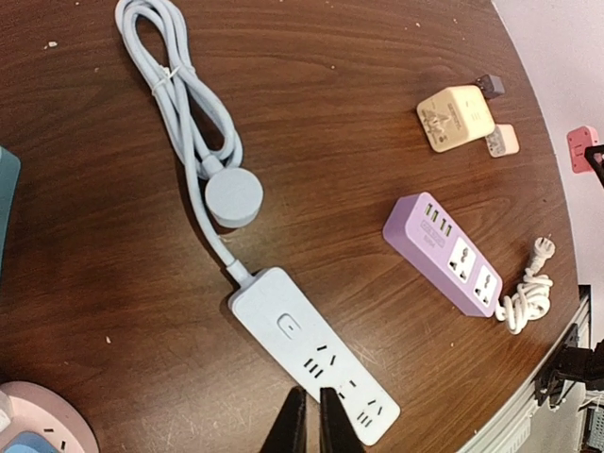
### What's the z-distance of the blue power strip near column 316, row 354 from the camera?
8.3 inches

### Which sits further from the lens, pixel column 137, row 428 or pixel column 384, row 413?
Pixel column 384, row 413

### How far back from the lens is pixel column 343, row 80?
10.9 inches

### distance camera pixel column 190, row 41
8.6 inches

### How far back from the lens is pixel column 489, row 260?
13.7 inches

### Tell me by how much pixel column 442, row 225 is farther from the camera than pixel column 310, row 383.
2.6 inches

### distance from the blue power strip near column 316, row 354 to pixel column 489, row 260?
10.2 inches

